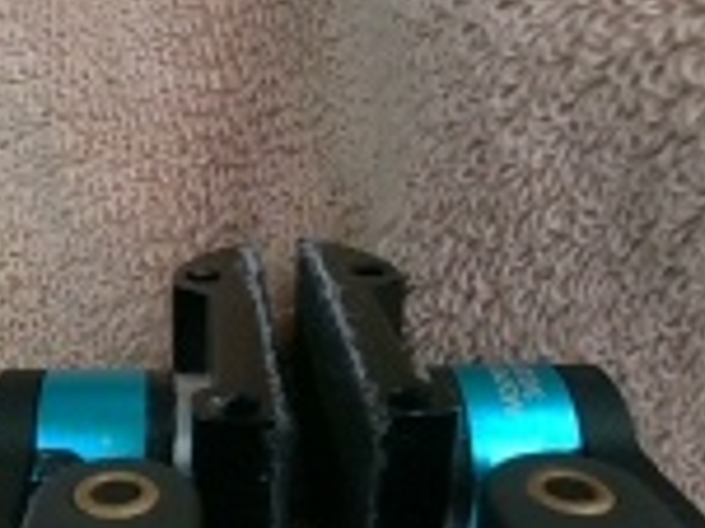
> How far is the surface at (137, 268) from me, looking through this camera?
0.127 m.
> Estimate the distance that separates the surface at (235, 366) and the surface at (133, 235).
0.047 m.
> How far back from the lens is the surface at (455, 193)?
0.119 m.
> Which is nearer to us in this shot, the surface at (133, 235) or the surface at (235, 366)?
The surface at (235, 366).
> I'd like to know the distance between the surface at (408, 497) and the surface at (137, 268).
0.058 m.
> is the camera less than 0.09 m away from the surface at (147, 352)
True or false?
False.
